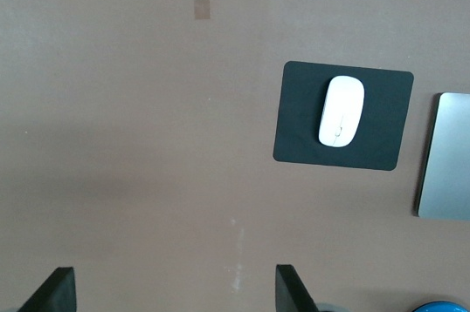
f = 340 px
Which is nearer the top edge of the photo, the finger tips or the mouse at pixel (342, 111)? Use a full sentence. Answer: The mouse at pixel (342, 111) is closer to the top edge than the finger tips.
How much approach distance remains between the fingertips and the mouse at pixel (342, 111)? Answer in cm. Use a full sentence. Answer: In the pointing direction, the distance still to close between the jaws and the mouse at pixel (342, 111) is 36.5 centimetres.
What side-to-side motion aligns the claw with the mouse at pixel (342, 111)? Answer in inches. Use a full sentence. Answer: Lining my fingers up with the mouse at pixel (342, 111) takes a sideways move of 9.1 inches to the right.
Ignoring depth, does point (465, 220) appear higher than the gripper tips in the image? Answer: Yes.
